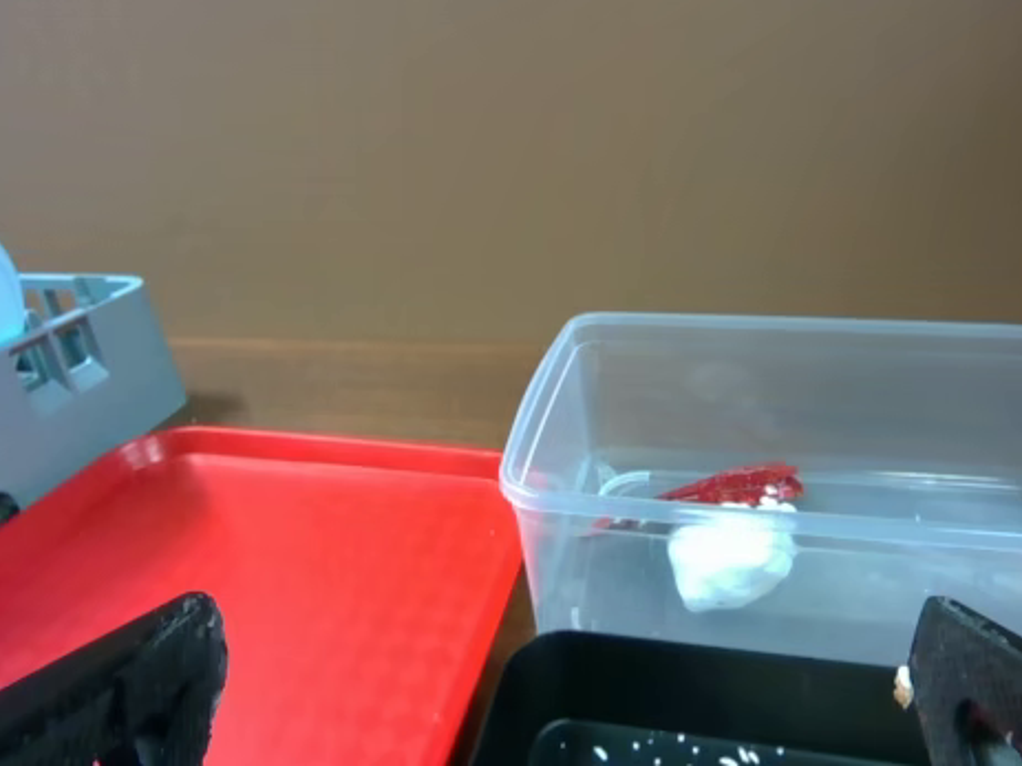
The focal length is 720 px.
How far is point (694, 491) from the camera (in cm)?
38.3
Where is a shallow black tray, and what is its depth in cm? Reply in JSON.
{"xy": [610, 692], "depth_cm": 28.8}
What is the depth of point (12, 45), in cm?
60.0
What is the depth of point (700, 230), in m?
0.584
